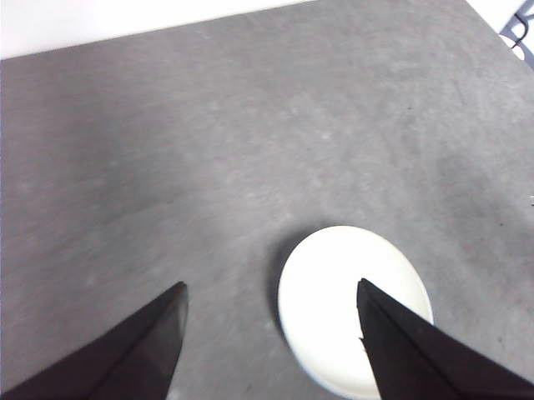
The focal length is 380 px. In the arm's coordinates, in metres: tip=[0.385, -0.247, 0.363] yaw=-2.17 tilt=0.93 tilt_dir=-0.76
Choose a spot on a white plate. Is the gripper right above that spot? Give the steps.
White plate: pixel (338, 305)
Where the gripper would land: (209, 391)
Error right in the picture ~ 0.150 m
Error up in the picture ~ 0.098 m
Picture right, in the arm's axes = (cos(yaw), sin(yaw)) = (cos(-2.17), sin(-2.17)) = (-0.564, -0.826)
Picture up, in the arm's axes = (-sin(yaw), cos(yaw)) = (0.826, -0.564)
Move = error right * picture right + error up * picture up = 0.150 * (-0.564, -0.826) + 0.098 * (0.826, -0.564) = (-0.004, -0.179) m
Goal = tip + move = (0.385, -0.247) + (-0.004, -0.179) = (0.381, -0.426) m
Length of the move = sqrt((-0.004)**2 + (-0.179)**2) = 0.179 m
Lined up (within 0.02 m)? 0.179 >= 0.02, so no
